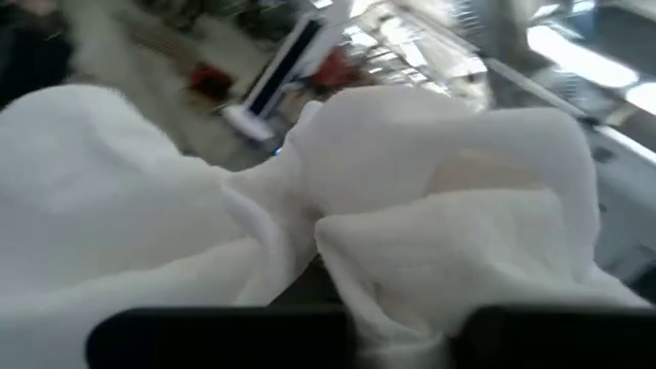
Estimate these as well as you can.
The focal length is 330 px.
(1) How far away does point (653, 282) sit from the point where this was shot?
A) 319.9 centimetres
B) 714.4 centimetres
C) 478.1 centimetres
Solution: A) 319.9 centimetres
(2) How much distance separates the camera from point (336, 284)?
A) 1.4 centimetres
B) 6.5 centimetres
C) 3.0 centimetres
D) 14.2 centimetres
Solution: B) 6.5 centimetres
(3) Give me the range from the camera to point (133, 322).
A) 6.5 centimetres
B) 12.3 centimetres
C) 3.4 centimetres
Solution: C) 3.4 centimetres
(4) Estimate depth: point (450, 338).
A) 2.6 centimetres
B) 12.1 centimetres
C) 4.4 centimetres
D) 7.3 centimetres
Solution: C) 4.4 centimetres
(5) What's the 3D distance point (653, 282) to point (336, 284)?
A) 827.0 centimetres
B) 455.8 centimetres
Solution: B) 455.8 centimetres
